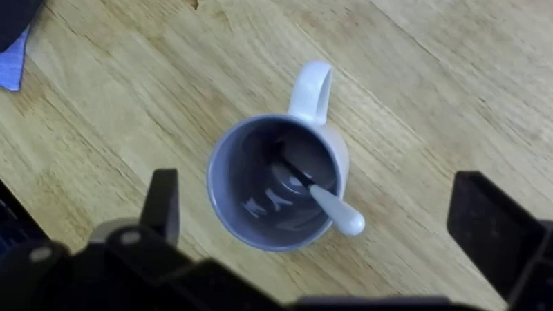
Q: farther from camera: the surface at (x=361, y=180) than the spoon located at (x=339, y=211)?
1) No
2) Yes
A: 2
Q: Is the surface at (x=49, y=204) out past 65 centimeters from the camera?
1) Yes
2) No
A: 2
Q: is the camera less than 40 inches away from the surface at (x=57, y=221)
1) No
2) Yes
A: 2
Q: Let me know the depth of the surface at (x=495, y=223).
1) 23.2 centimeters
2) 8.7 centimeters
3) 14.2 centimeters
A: 3
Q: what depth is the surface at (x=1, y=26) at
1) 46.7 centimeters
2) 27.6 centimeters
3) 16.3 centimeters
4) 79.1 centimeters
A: 1
